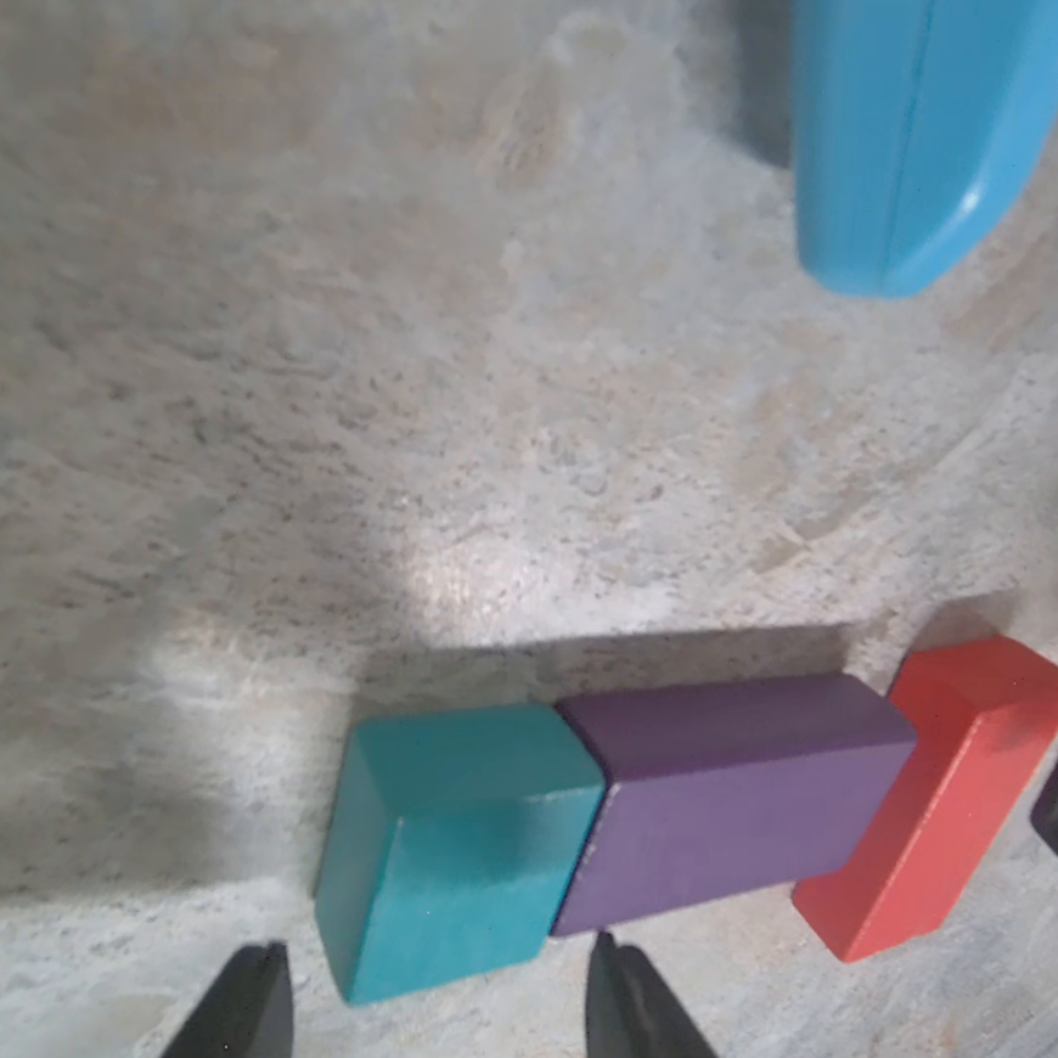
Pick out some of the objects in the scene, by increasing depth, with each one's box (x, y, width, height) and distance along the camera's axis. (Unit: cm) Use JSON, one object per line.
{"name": "teal block", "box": [316, 705, 288, 299], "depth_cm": 9.3}
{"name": "purple block", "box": [553, 674, 363, 262], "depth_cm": 10.8}

